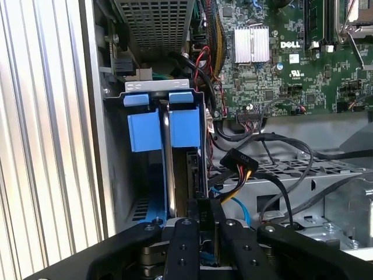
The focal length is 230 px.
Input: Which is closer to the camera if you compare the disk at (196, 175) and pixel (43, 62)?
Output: the disk at (196, 175)
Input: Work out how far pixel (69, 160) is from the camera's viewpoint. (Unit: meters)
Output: roughly 0.32m
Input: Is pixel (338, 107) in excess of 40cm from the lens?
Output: no
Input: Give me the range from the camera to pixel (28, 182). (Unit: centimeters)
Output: roughly 32cm
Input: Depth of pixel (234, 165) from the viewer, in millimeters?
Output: roughly 173mm
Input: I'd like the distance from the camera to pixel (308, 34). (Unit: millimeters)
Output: roughly 291mm
